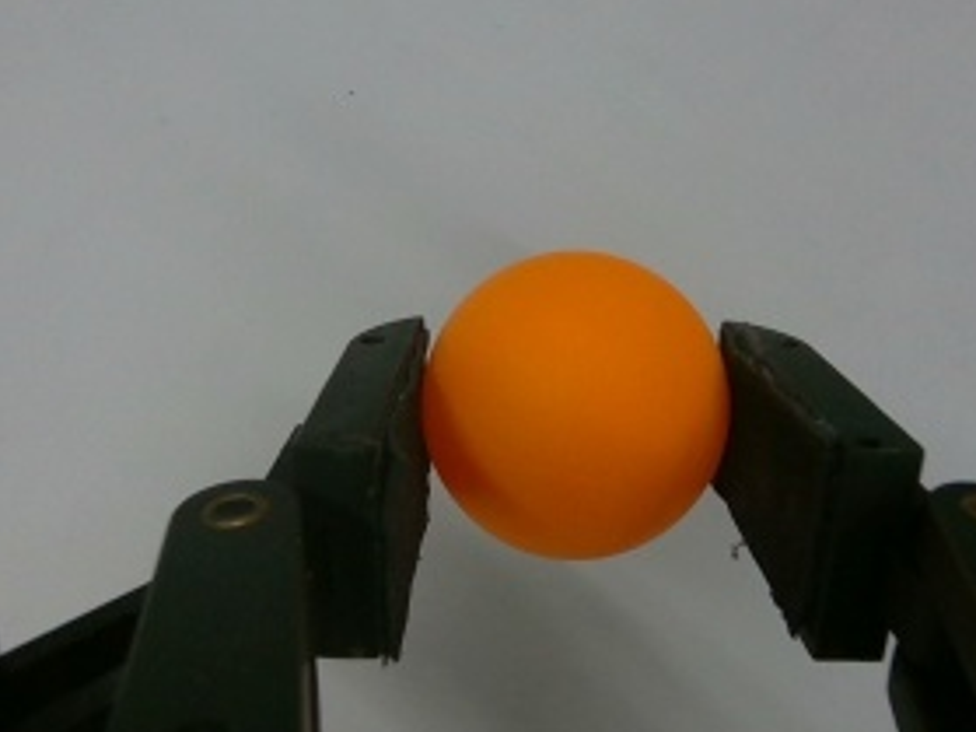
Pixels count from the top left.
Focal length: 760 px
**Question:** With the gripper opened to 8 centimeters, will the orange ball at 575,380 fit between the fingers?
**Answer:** yep

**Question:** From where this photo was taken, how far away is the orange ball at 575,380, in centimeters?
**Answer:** 8.3 centimeters

